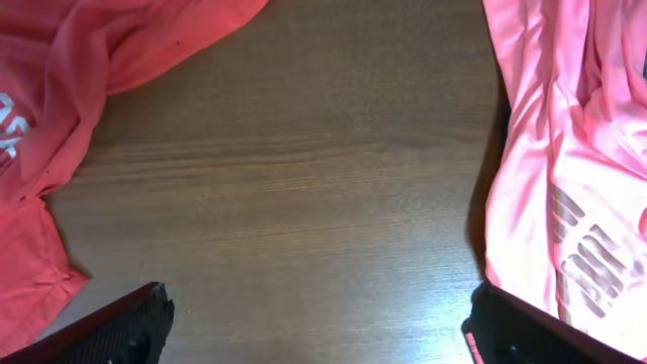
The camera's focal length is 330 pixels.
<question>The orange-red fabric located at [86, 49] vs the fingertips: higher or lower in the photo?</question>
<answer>Higher</answer>
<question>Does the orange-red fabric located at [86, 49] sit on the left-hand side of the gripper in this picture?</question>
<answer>Yes</answer>
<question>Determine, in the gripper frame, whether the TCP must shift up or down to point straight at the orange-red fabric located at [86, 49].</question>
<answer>Up</answer>
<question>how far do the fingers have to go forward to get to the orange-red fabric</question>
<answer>Roughly 28.8 centimeters</answer>
